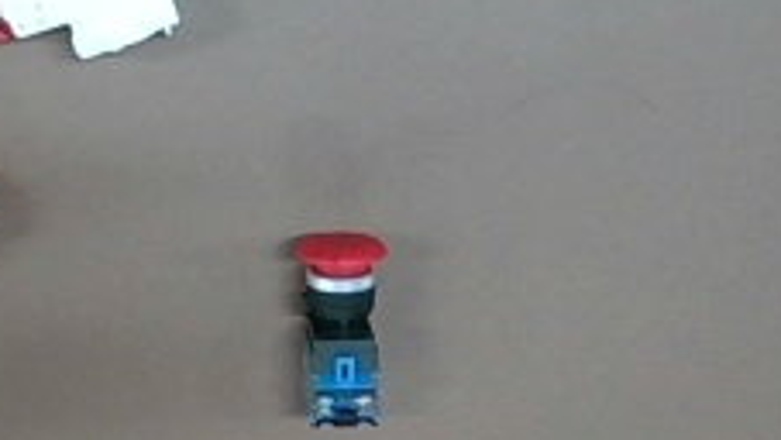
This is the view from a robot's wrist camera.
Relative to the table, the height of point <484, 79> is 0 mm.
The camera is 578 mm above the table.
